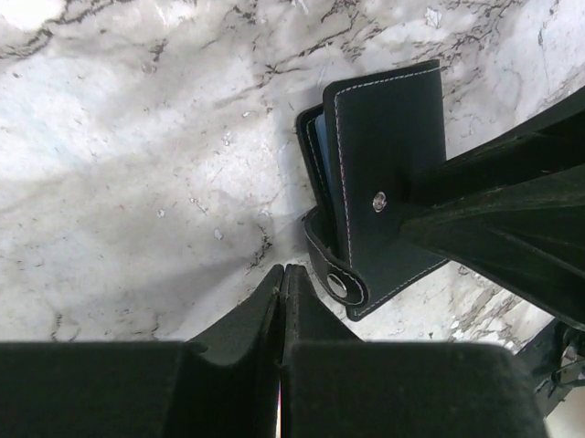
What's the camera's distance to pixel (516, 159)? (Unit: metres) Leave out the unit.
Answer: 0.15
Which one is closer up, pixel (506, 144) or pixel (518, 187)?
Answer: pixel (518, 187)
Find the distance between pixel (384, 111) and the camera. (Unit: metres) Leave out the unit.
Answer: 0.16
